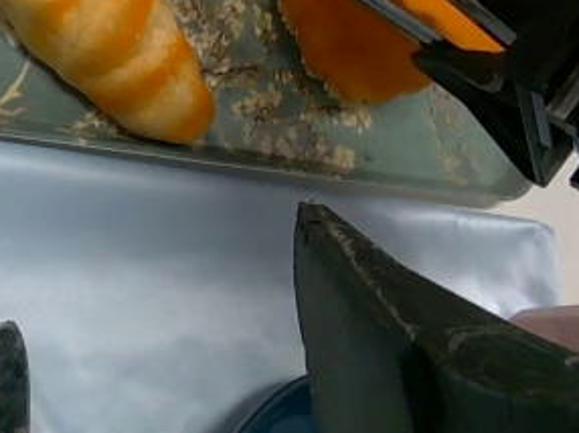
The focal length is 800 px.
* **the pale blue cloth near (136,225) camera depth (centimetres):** 36
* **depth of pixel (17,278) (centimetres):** 32
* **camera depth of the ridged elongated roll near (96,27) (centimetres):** 32
